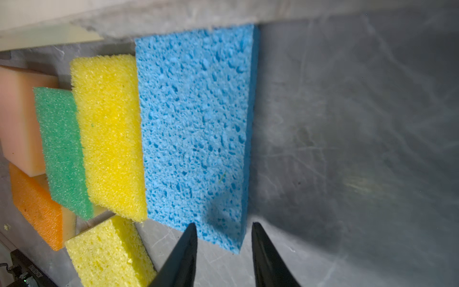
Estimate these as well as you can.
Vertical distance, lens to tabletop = 97 mm
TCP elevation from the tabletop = 21 mm
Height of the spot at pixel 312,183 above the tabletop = 0 mm
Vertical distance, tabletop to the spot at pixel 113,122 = 20 mm
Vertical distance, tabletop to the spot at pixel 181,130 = 16 mm
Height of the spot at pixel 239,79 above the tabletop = 16 mm
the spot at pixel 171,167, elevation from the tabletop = 16 mm
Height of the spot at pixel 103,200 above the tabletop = 20 mm
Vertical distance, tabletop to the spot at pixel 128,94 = 19 mm
